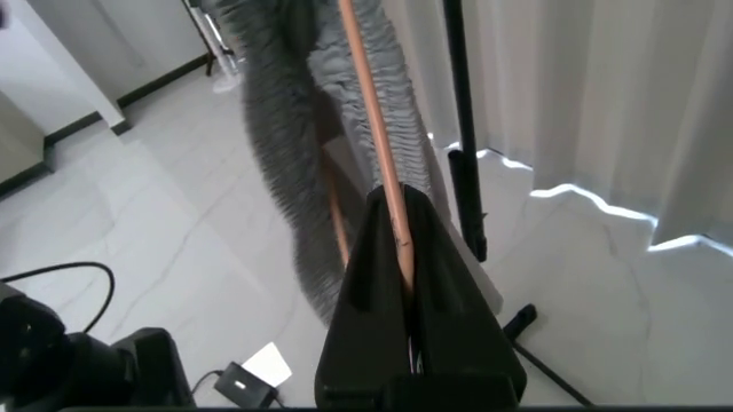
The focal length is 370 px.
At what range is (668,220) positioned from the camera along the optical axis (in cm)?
106.0

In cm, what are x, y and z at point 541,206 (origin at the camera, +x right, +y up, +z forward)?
(66.4, -0.5, 137.6)

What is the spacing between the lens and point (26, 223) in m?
2.59

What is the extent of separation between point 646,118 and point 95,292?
2.34m

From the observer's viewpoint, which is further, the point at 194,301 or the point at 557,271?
the point at 194,301

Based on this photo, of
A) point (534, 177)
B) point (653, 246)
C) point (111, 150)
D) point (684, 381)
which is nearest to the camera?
point (684, 381)

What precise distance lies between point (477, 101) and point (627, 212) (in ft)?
2.22

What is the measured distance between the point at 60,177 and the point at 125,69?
3.780ft

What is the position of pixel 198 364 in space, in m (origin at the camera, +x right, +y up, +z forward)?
(-0.598, -0.580, 1.335)

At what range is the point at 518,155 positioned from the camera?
1.52 m

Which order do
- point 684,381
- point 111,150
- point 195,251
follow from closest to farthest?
point 684,381, point 195,251, point 111,150

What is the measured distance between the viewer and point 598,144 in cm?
118.9

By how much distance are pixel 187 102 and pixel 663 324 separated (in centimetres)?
348.3

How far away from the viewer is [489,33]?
127.3 centimetres

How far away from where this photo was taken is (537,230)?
1.31m

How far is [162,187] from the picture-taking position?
2.33m

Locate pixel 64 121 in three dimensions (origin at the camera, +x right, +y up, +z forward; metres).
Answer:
(-2.652, 0.741, 3.254)

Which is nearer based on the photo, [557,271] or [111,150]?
[557,271]

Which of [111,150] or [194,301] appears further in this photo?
[111,150]

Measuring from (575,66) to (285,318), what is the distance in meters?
1.26

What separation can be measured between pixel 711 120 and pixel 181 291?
74.27 inches

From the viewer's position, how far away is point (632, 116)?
3.386 ft

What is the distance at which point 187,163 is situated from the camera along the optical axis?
8.020 ft
